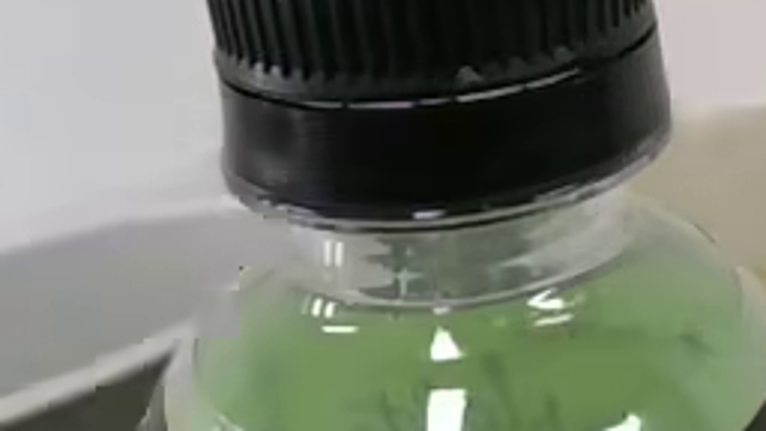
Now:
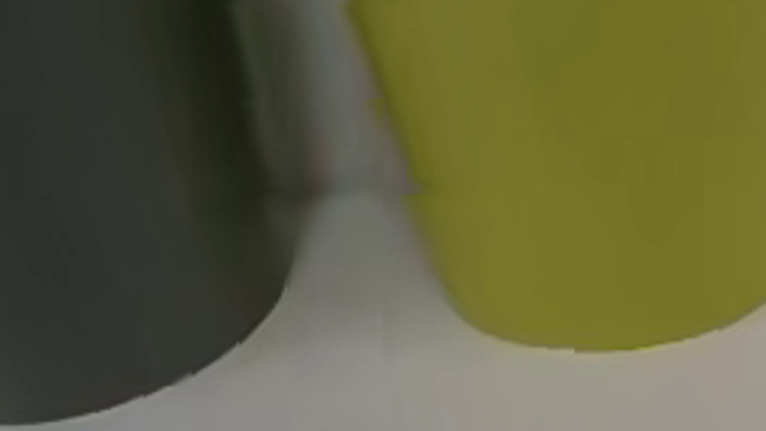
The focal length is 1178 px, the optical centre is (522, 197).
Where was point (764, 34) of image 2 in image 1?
out of view
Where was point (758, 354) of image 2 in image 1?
out of view
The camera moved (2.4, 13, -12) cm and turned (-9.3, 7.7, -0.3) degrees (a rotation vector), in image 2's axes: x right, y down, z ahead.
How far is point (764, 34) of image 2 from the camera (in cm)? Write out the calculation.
Match in image 1: out of view, so can't triangulate
Estimated depth ≈ 40.2 cm
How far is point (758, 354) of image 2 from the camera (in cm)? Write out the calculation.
Match in image 1: out of view, so can't triangulate
Estimated depth ≈ 42.0 cm
